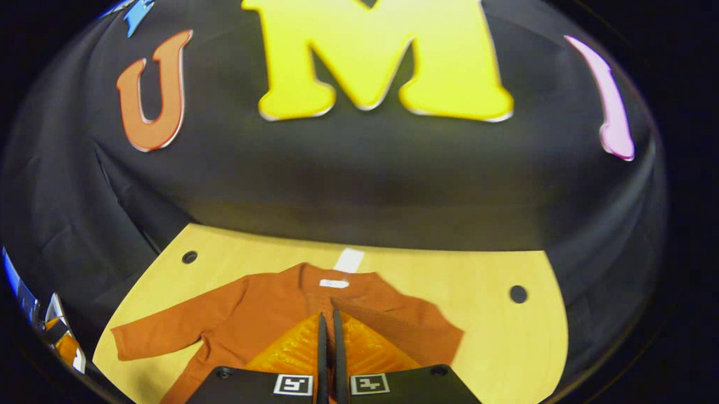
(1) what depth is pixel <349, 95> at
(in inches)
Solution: 11.0
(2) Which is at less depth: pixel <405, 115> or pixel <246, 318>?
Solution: pixel <405, 115>
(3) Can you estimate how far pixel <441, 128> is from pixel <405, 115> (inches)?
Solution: 2.2
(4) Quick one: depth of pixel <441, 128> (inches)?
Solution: 11.5
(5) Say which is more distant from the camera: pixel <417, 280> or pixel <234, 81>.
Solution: pixel <417, 280>
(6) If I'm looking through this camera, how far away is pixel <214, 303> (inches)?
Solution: 14.3
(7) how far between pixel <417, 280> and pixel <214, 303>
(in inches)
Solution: 17.7
